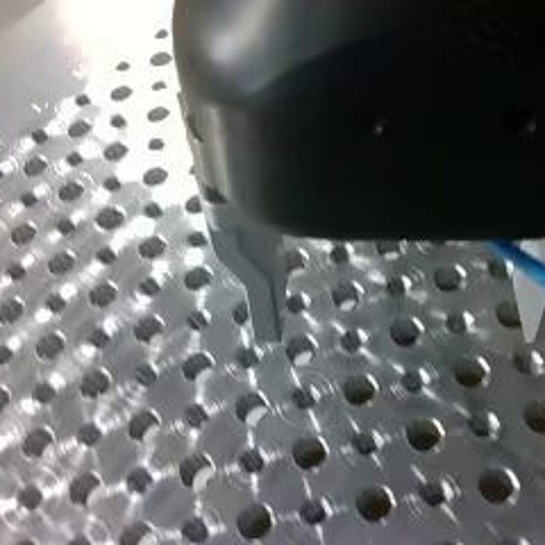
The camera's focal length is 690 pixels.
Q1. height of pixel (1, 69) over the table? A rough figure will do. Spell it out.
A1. Zero centimetres.

